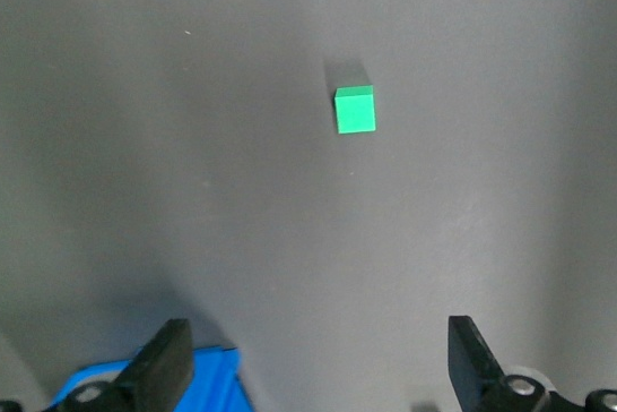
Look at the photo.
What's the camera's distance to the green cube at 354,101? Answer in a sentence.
From the viewpoint of this photo, the green cube at 354,101 is 40.4 cm away.
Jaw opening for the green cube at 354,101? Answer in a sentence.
Width-wise, the green cube at 354,101 comes in at 3.7 cm.
